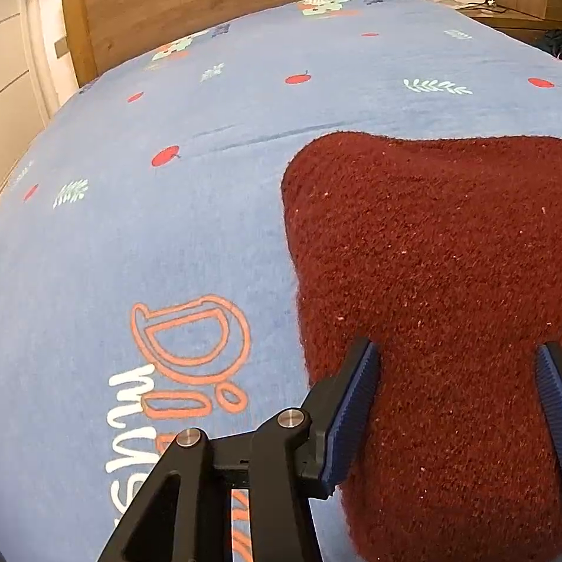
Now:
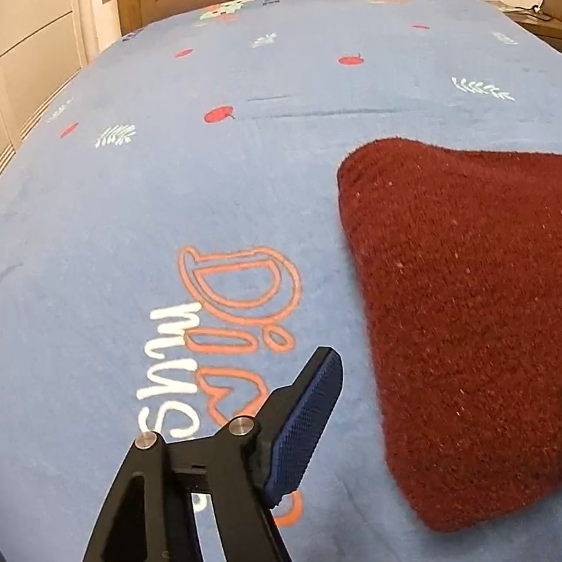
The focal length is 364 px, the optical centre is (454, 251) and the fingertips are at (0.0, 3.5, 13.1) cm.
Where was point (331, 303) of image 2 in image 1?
[283, 351]
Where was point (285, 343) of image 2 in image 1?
[238, 402]
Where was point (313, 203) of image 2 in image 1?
[260, 240]
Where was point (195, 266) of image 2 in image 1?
[146, 324]
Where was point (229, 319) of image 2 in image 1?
[182, 380]
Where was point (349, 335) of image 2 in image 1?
[304, 386]
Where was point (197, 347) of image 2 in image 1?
[154, 413]
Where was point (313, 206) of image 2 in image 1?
[260, 244]
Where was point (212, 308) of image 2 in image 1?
[165, 369]
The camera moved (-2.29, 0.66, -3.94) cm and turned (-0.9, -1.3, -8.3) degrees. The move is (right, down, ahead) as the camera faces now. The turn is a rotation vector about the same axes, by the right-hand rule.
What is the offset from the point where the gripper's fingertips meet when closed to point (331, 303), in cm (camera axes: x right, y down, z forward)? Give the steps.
Same point in image 1: (283, 351)
Lens distortion: too large to triangulate
Depth by eye ≈ 25.1 cm
Right of the camera ≈ -8.9 cm
Down from the camera ≈ 3.8 cm
From the fingertips = (right, down, depth) - fingertips = (-8.9, 3.8, 25.1) - (0.0, 3.5, 13.1) = (-8.9, 0.3, 12.0) cm
If I closed now, would that point be between the fingertips? no
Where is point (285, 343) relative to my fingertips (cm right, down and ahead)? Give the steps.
Same point in image 1: (238, 402)
Lens distortion: too large to triangulate
Depth by eye ≈ 22.1 cm
Right of the camera ≈ -11.4 cm
Down from the camera ≈ 6.2 cm
From the fingertips = (right, down, depth) - fingertips = (-11.4, 6.2, 22.1) - (0.0, 3.5, 13.1) = (-11.4, 2.7, 9.0) cm
If I closed now, would that point be between the fingertips? no
